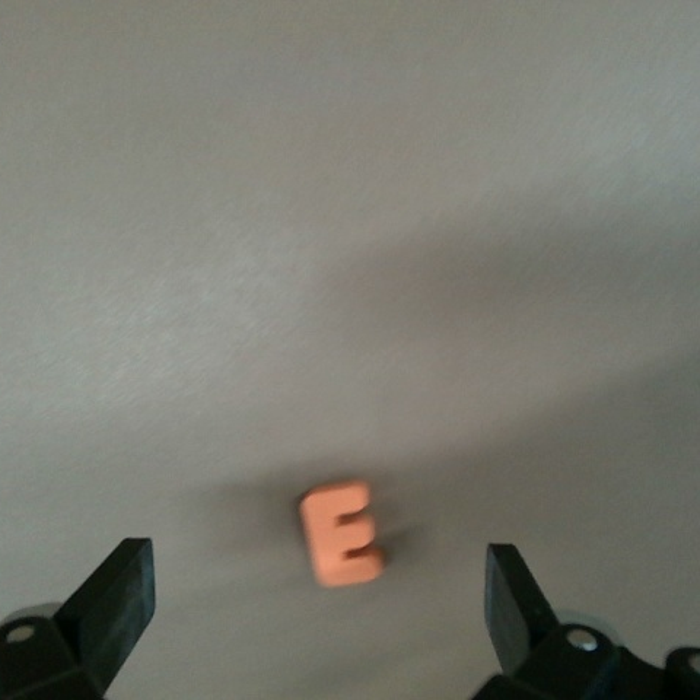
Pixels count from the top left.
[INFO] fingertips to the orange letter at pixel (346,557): 20 mm
